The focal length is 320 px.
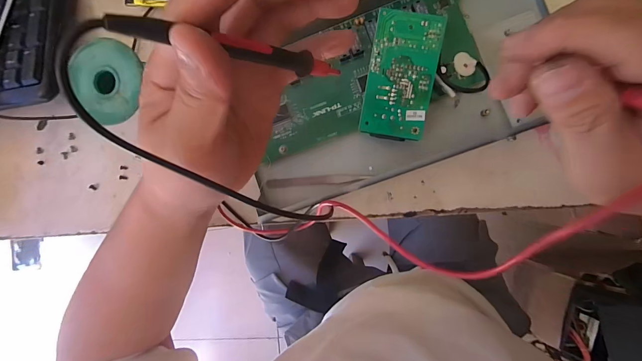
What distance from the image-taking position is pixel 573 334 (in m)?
0.68

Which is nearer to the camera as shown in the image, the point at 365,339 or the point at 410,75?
the point at 410,75

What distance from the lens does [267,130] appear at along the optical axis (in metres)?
0.21

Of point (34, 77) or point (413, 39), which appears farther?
point (34, 77)

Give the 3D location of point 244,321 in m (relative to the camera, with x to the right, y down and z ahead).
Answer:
(-0.266, 0.487, 1.118)

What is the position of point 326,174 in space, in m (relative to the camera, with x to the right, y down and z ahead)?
(0.005, -0.006, 0.307)

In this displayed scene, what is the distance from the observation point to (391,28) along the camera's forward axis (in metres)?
0.25

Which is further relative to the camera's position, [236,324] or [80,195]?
[236,324]

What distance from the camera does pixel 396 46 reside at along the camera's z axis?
253 millimetres

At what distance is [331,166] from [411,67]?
0.11 metres

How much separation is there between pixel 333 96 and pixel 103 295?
0.25 meters

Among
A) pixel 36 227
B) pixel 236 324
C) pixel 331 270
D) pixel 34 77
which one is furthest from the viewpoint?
pixel 236 324

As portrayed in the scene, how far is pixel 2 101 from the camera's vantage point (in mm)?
297

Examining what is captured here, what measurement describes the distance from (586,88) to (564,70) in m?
0.01

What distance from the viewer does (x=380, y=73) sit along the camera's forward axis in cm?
25.8

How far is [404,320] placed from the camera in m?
0.35

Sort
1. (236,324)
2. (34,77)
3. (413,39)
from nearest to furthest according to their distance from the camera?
(413,39) → (34,77) → (236,324)

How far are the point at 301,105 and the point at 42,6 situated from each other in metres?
0.26

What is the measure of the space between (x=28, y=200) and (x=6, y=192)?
0.03m

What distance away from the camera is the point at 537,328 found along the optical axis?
0.77 m

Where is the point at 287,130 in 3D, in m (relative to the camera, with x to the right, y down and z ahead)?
(-0.031, -0.047, 0.302)

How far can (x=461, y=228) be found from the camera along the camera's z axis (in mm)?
523

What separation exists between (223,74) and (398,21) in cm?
17.8
